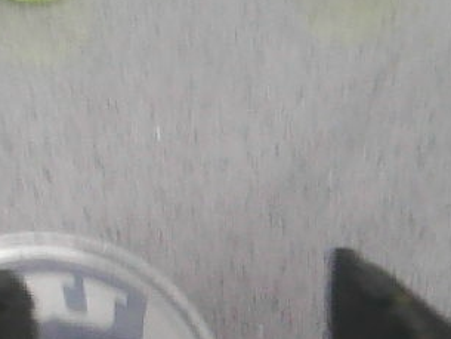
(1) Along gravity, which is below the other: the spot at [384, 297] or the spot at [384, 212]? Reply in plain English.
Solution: The spot at [384, 212] is lower.
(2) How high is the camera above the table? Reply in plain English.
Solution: The camera is at 34.0 centimeters.
